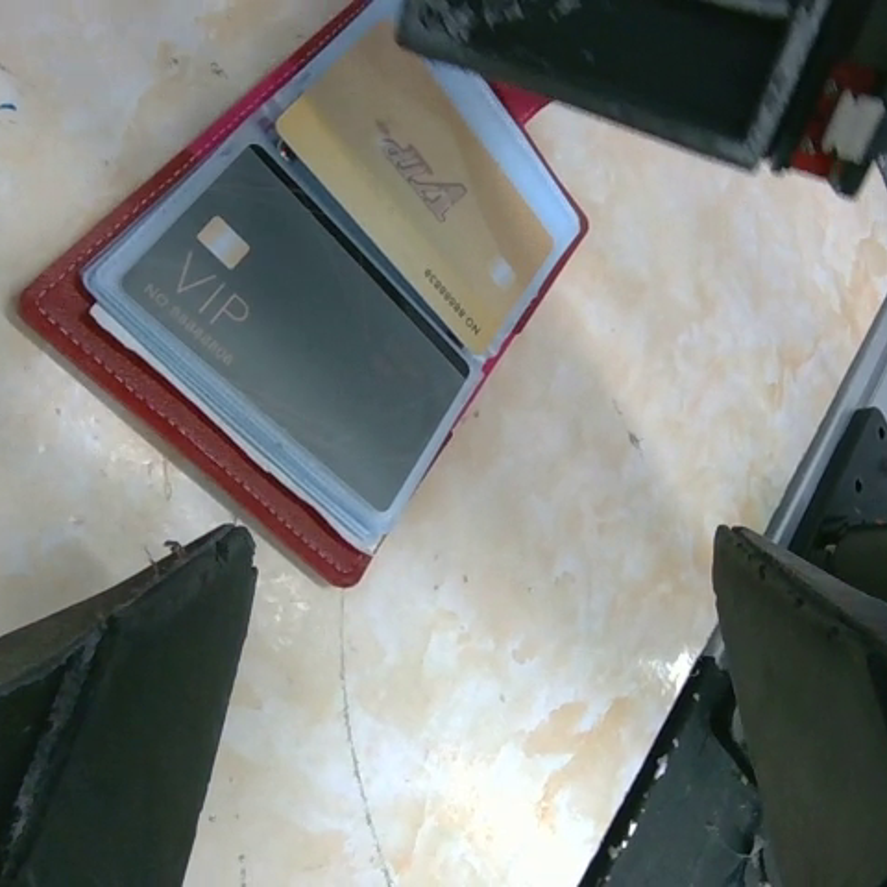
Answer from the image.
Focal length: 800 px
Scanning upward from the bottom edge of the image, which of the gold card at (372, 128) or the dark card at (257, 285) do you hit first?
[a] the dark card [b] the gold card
[a]

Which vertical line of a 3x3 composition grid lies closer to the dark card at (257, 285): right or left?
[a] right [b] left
[b]

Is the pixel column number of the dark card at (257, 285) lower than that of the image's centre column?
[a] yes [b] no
[a]

